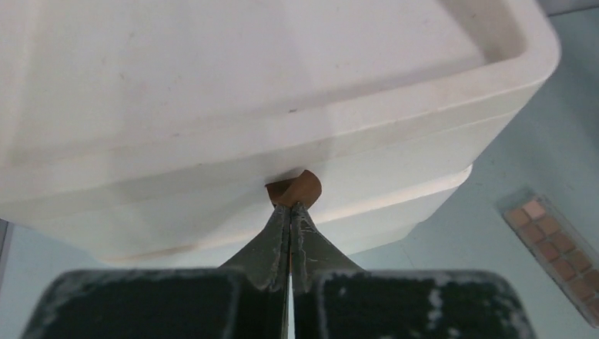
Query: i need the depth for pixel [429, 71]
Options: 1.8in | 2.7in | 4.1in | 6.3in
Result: 6.3in
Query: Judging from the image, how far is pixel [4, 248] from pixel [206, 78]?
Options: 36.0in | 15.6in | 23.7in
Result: 15.6in
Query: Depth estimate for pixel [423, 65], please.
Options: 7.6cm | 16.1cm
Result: 16.1cm
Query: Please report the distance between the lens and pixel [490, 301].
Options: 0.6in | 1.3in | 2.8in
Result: 1.3in
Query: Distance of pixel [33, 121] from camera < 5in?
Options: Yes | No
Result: No
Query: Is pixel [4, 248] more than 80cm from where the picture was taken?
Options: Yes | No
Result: No
